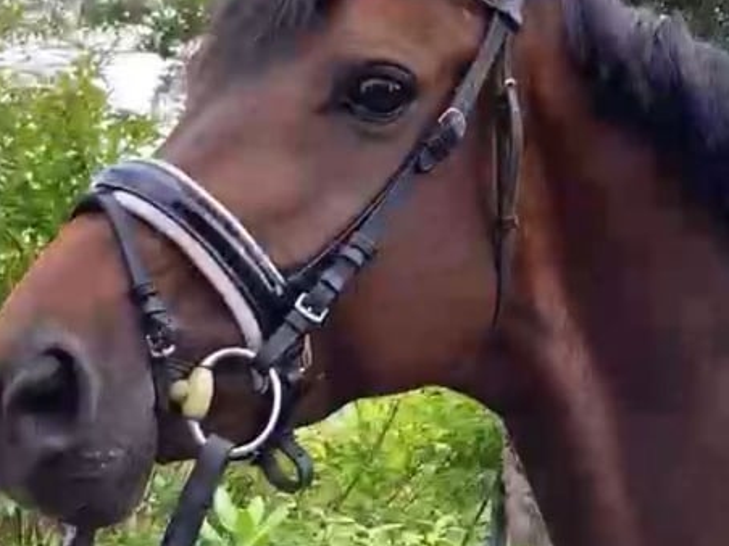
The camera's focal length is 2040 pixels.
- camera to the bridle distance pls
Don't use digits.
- five feet
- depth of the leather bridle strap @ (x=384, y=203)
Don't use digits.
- five feet
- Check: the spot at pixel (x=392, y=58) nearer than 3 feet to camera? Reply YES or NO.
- NO
